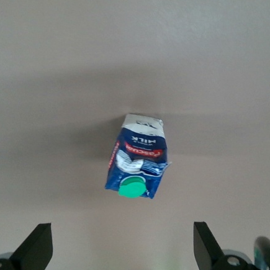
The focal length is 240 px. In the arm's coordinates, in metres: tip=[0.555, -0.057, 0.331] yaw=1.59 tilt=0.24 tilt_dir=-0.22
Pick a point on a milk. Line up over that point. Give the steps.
Milk: at (137, 164)
Where the gripper would land: (139, 118)
Gap right in the picture ≈ 0.004 m
Gap up in the picture ≈ -0.020 m
Picture right, in the arm's axes = (cos(yaw), sin(yaw)) = (cos(1.59), sin(1.59)) = (-0.019, 1.000)
Picture up, in the arm's axes = (-sin(yaw), cos(yaw)) = (-1.000, -0.019)
Move = gap right × picture right + gap up × picture up = 0.004 × (-0.019, 1.000) + (-0.020) × (-1.000, -0.019) = (0.020, 0.004) m
Goal = tip + move = (0.555, -0.057) + (0.020, 0.004) = (0.575, -0.053) m
Distance to move = √(0.020² + 0.004²) = 0.02040 m
Lined up before the move (within 0.02 m)? 0.02040 ≥ 0.02, so no
